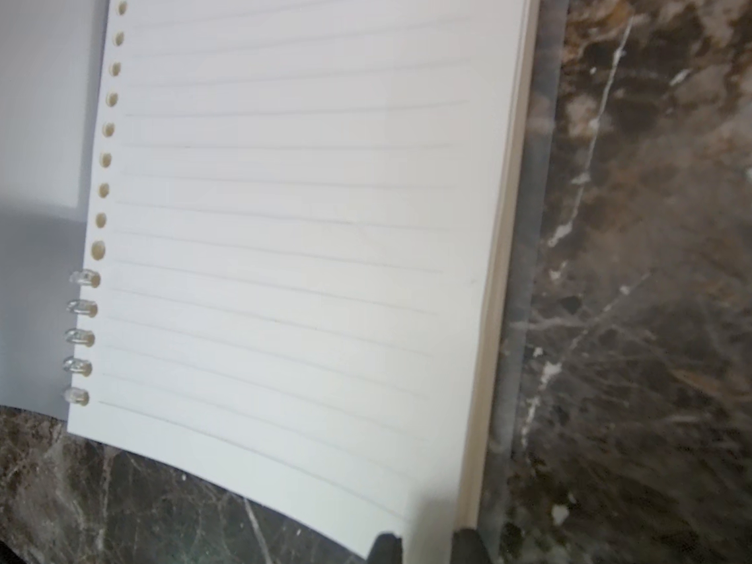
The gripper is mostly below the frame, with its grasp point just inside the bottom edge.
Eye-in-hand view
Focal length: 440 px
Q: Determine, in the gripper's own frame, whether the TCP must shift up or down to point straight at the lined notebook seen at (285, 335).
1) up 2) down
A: 1)
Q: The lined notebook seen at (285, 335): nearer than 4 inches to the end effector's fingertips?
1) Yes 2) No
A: 1)
